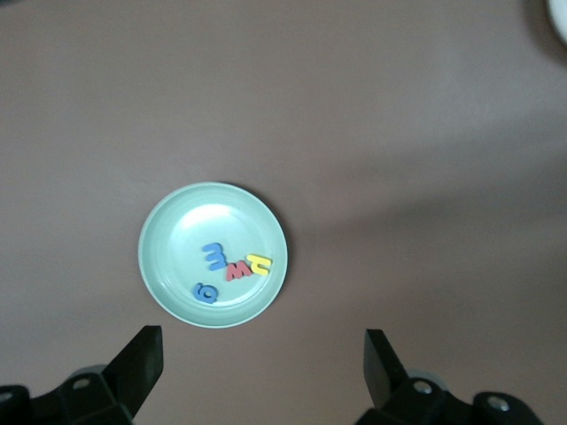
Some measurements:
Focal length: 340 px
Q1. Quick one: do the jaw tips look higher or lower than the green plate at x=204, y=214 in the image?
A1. Lower.

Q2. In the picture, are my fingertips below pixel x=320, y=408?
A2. No.

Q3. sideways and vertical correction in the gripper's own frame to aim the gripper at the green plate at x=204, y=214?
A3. 0.103 m to the left and 0.037 m up.

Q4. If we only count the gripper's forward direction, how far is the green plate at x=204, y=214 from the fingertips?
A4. 0.314 m.

